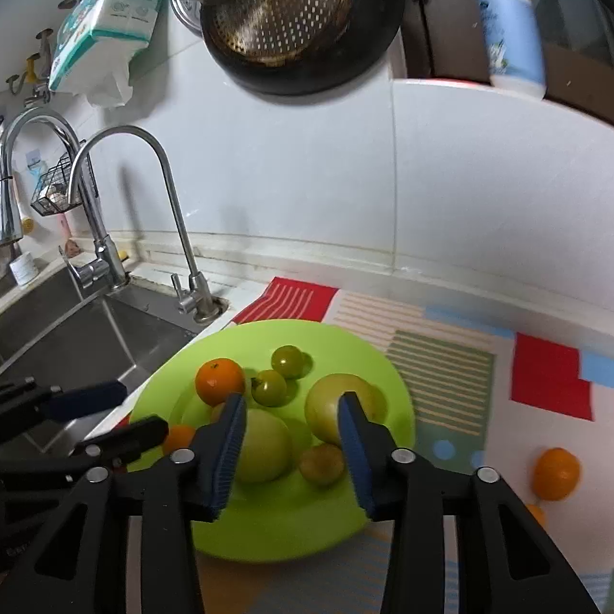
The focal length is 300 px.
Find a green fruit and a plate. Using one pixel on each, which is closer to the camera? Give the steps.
Green fruit: at (270, 387), depth ≈ 21.7 cm
Plate: at (281, 519), depth ≈ 14.6 cm
Compare the depths: 14.6 < 21.7
Closer to the camera: plate
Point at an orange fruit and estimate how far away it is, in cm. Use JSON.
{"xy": [219, 379], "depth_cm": 21.6}
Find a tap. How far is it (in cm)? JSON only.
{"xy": [198, 300], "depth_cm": 35.5}
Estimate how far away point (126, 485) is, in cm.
6.3
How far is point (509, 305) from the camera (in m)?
0.238
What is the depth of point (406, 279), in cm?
29.3
